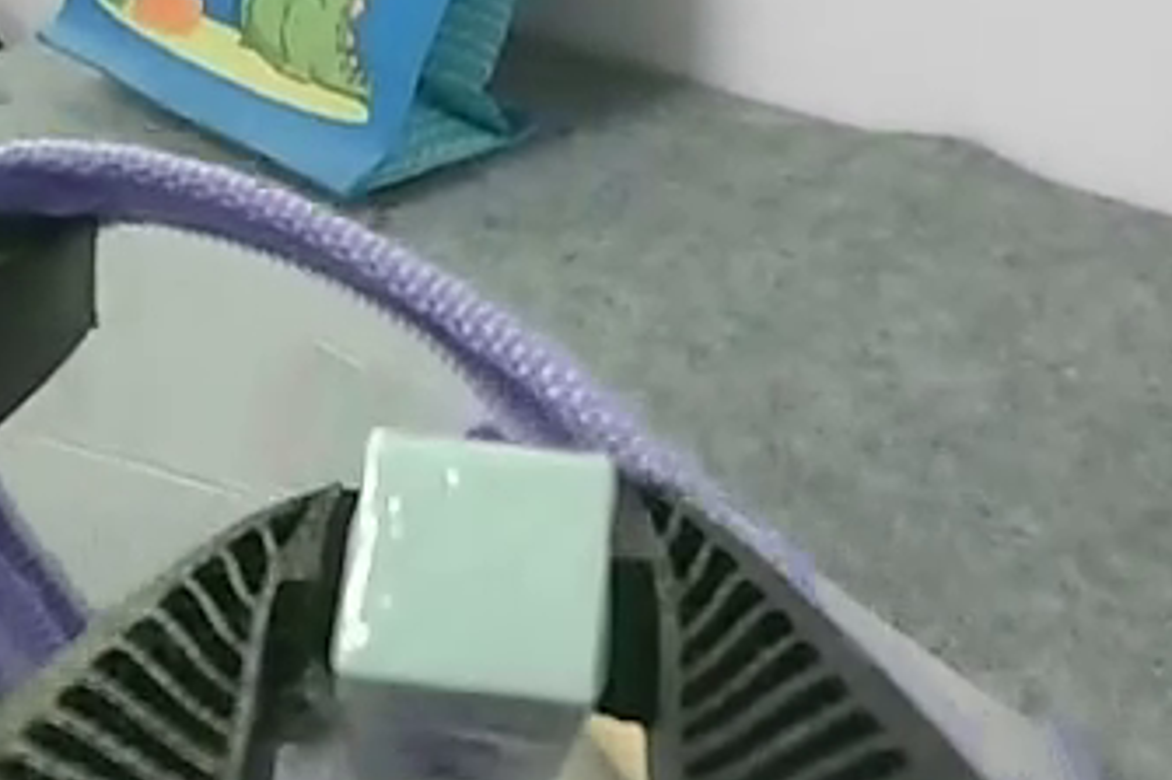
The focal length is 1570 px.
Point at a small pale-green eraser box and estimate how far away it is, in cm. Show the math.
Pixel: (474, 617)
Endpoints: (332, 629), (607, 654)
Apparent size = √((607 − 332)² + (654 − 629)²) = 276 px
Physical size ≈ 2.0 cm
Depth = focal length × physical size ÷ apparent size = 1570 × 2.0 ÷ 276 = 11.4 cm
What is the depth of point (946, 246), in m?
0.47
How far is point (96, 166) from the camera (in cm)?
15.5
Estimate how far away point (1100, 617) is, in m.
0.33
